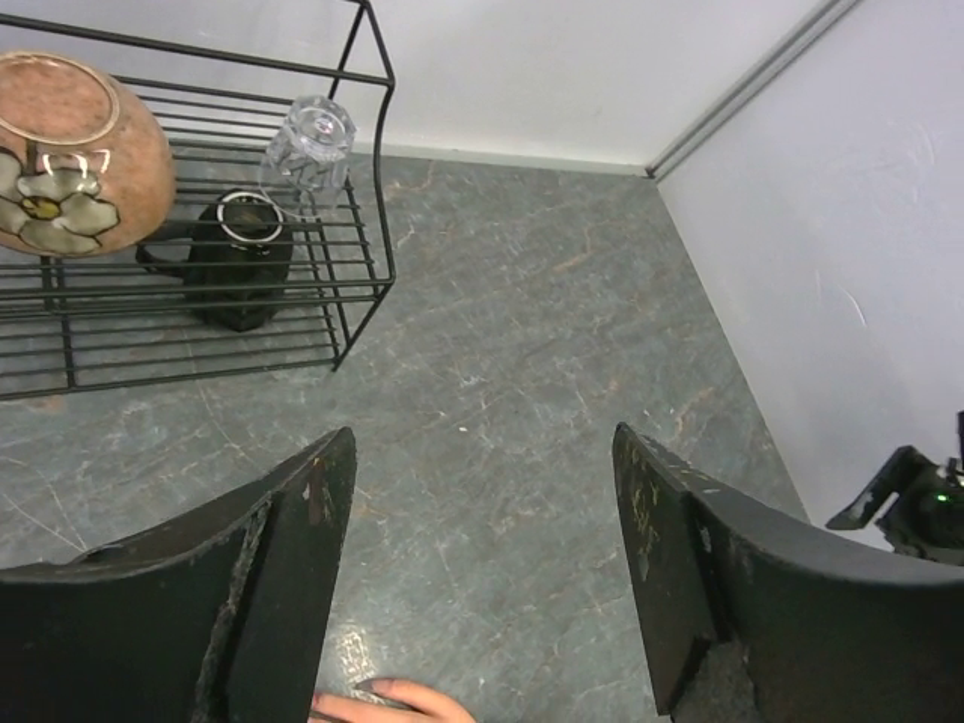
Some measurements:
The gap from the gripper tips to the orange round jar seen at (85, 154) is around 0.32 m.
